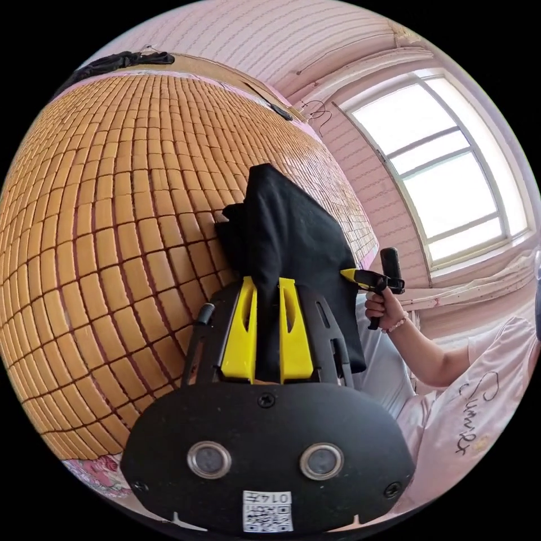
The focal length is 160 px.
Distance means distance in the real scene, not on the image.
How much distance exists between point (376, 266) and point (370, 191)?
89.3cm

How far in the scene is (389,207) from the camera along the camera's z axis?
137.7 cm

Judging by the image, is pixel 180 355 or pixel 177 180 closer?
pixel 180 355

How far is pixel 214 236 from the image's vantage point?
209 mm

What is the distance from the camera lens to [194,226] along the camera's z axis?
191 mm

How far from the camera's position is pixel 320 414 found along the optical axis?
0.131 ft

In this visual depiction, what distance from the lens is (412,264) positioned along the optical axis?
138.9 cm

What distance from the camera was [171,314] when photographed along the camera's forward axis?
148mm

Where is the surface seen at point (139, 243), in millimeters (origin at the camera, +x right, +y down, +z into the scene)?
(-149, -37, 139)

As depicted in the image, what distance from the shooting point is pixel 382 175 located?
4.246 feet

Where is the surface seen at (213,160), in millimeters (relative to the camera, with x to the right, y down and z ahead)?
(-114, -223, 247)

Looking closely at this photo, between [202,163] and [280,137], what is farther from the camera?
[280,137]

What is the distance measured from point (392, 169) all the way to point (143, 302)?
7.416ft

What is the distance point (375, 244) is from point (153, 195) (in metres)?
1.25

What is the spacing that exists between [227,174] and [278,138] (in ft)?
1.33

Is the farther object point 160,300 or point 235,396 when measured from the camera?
point 160,300

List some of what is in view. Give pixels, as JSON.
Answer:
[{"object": "folded black pants", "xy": [288, 242]}, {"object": "golden-brown bamboo tile mat", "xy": [112, 203]}, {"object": "loose dark garment", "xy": [121, 58]}]

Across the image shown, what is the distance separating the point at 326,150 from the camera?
1005 mm
